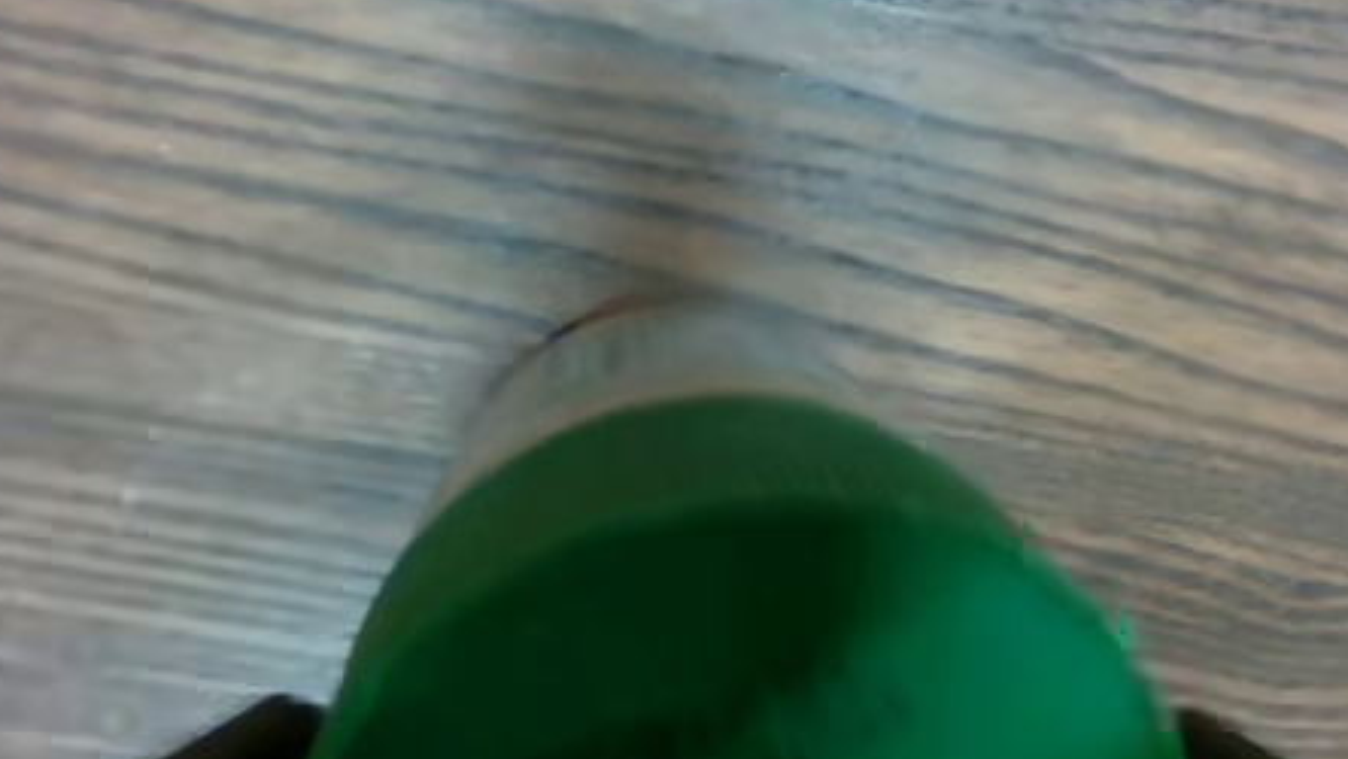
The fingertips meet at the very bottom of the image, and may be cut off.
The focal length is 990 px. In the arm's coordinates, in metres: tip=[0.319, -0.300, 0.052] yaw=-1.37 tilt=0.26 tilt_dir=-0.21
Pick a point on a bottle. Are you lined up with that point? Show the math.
Bottle: pixel (733, 678)
Spot straight below the gripper: (689, 543)
Error right in the image ≈ -0.002 m
Error up in the image ≈ 0.023 m, ignoring height (the point only appears below the landing spot because of the viewpoint)
Image right, in the arm's axes = (cos(yaw), sin(yaw)) = (cos(-1.37), sin(-1.37)) = (0.199, -0.980)
Image up, in the arm's axes = (-sin(yaw), cos(yaw)) = (0.980, 0.199)
Move = error right · image right + error up · image up = -0.002 · (0.199, -0.980) + 0.023 · (0.980, 0.199) = (0.022, 0.007) m
Goal = tip + move = (0.319, -0.300) + (0.022, 0.007) = (0.341, -0.293) m
Length of the move = √(0.022² + 0.007²) = 0.023 m
Lined up (within 0.02 m)? 0.023 ≥ 0.02, so no
